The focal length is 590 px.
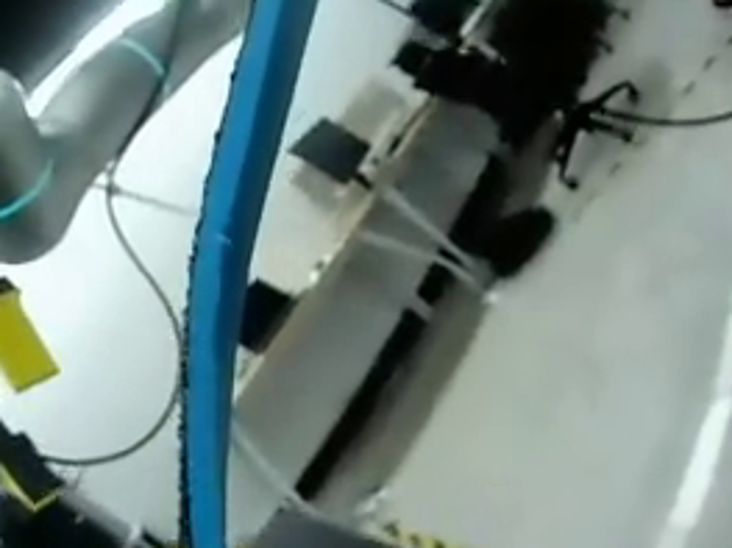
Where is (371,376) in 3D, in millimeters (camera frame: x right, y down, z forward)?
(38, 563, 3225)

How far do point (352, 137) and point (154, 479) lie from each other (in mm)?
2169

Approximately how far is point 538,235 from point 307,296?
44.22 inches

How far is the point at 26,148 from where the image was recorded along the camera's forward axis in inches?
15.76

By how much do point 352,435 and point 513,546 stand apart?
172.1 cm

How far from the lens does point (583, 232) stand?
239.0 centimetres

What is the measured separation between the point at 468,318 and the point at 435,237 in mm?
496

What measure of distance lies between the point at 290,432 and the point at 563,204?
5.926ft

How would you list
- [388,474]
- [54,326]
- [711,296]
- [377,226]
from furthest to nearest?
[377,226]
[54,326]
[388,474]
[711,296]

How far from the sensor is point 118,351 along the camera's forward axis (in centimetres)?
277.1

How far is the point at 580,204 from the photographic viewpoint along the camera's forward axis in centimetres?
255.8

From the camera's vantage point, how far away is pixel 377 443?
2.77 meters

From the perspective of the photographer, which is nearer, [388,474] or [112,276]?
[388,474]

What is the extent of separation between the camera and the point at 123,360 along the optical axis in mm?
2766

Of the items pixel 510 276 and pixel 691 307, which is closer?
pixel 691 307

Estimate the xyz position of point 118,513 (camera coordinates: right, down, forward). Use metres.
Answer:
(-1.185, 1.187, 2.537)

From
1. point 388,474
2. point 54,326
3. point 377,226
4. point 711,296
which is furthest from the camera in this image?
point 377,226

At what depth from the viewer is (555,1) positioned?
11.248 ft

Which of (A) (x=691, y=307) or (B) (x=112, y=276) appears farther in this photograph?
(B) (x=112, y=276)

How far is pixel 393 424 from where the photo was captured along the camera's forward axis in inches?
109.04

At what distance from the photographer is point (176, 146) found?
3205mm

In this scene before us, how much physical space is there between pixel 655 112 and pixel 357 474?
2186 mm

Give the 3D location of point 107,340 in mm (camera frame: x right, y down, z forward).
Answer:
(-1307, 333, 2766)
